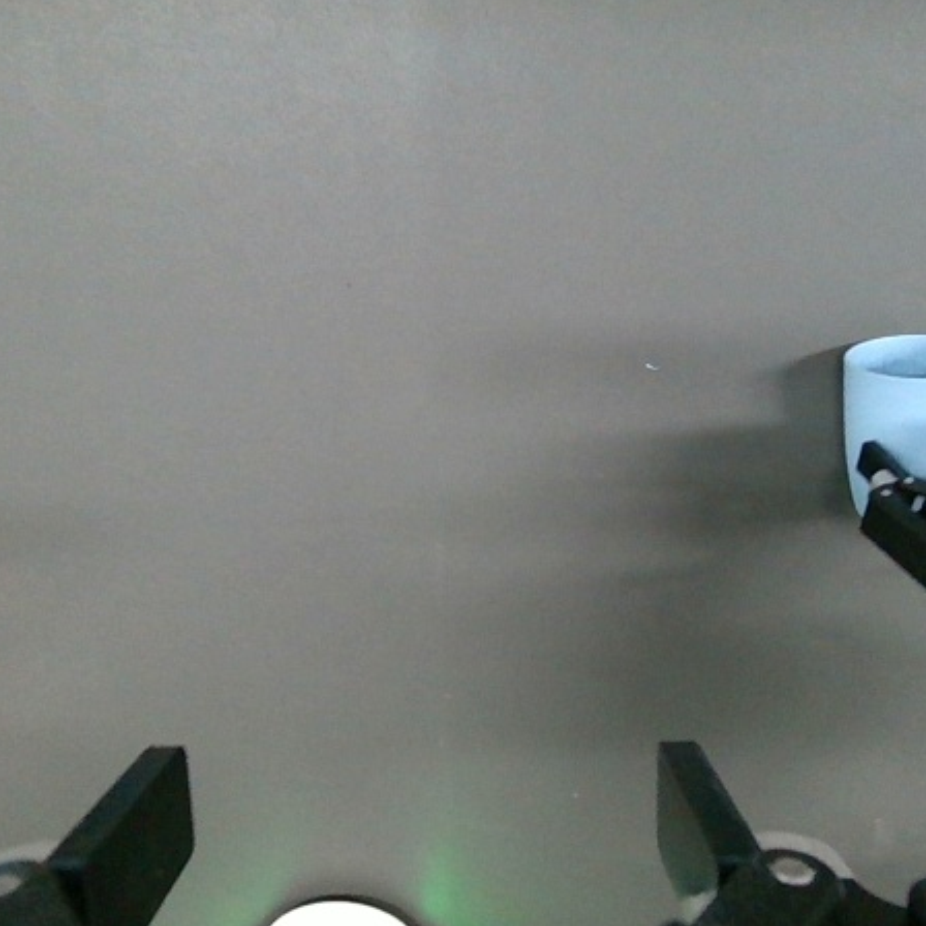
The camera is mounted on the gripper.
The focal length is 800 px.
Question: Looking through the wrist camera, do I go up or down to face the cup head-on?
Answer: up

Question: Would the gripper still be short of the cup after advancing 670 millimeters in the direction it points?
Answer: no

